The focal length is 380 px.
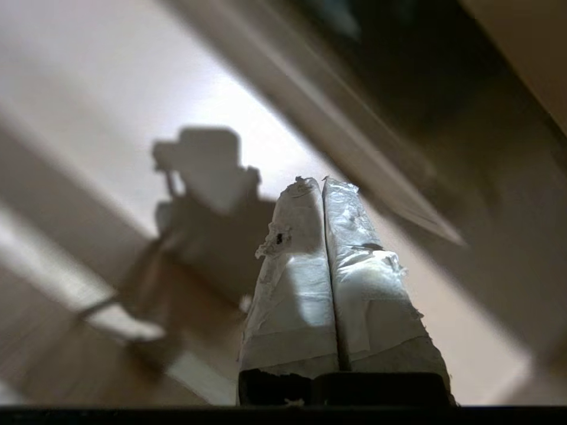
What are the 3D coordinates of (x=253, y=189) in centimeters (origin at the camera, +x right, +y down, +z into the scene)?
(-2.8, -2.1, 36.3)

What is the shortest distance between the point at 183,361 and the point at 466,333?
29.0cm

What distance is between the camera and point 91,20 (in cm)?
32.1

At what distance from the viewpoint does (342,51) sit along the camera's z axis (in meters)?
0.355

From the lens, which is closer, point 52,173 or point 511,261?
point 52,173

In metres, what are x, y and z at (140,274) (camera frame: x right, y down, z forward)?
(-0.132, 0.058, 0.359)

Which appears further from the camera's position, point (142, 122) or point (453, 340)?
point (453, 340)

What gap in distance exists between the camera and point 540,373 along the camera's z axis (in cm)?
39.0

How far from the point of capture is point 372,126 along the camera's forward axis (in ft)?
1.202

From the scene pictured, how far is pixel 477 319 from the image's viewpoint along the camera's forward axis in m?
0.398

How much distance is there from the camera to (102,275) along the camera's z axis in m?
0.347

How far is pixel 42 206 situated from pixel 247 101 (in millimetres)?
198

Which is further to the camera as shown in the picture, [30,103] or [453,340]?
[453,340]

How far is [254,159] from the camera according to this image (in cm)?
35.9

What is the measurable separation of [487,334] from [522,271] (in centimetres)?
7.6

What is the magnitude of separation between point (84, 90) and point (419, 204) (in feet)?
1.047

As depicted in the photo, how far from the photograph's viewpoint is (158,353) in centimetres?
36.1

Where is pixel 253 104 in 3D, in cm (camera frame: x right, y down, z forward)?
(-2.8, -9.9, 35.4)

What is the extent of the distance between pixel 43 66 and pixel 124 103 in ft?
0.228

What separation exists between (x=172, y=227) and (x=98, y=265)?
2.84 inches

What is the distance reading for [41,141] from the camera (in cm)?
31.9
